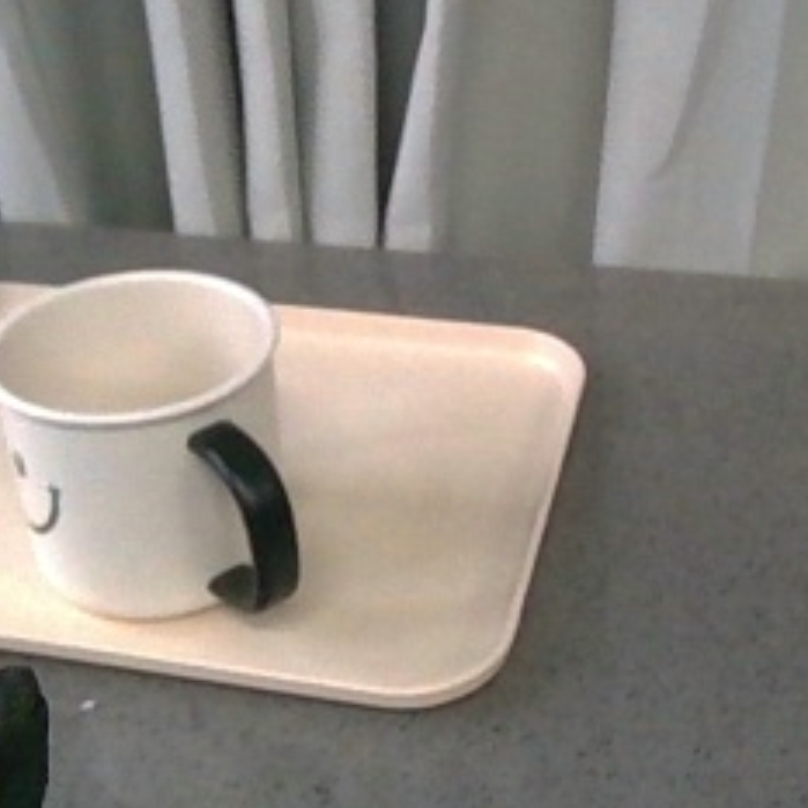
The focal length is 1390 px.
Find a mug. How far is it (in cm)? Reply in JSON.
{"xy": [130, 442], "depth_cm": 42.1}
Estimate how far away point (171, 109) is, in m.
0.680
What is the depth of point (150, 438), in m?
0.422
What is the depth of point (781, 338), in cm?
64.2
